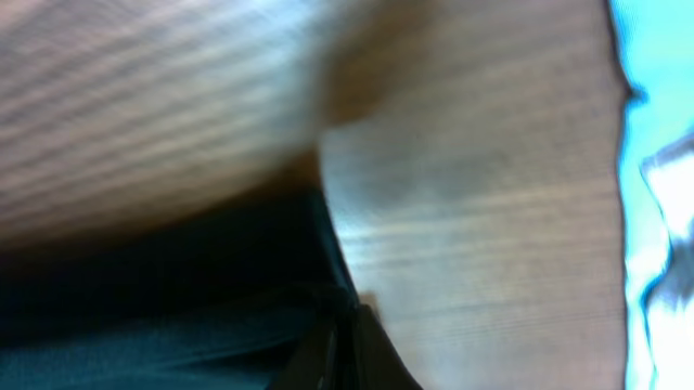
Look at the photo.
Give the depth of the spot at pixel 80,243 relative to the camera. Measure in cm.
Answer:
about 18.6 cm
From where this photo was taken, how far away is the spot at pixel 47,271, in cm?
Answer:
about 19.7 cm
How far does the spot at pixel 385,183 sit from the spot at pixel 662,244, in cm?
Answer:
about 13.2 cm
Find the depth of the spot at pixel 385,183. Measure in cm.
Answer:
about 16.0 cm
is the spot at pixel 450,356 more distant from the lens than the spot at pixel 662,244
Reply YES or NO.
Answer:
YES
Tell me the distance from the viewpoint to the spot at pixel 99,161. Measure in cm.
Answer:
about 15.9 cm
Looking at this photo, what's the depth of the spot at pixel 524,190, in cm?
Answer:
about 15.9 cm
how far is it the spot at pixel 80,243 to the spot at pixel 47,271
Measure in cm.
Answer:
about 3.5 cm
